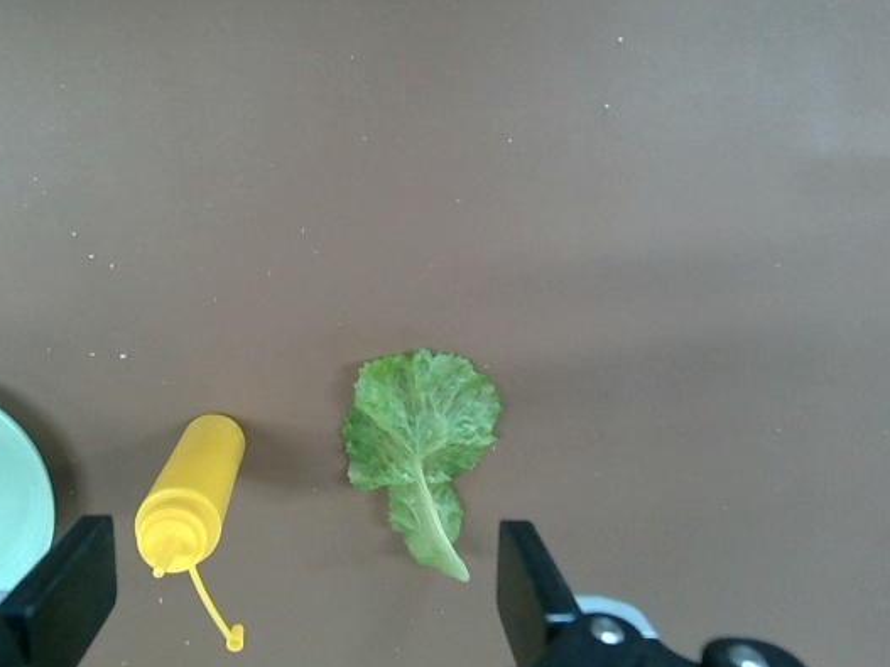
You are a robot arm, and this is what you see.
A mislabeled point sits on the lettuce although it was supposed to mark the bottle near column 184, row 509. Is the mistake an offset to the right or left?
Right

Reading the image from its right edge, does the bottle near column 184, row 509 come later than the lettuce?
Yes

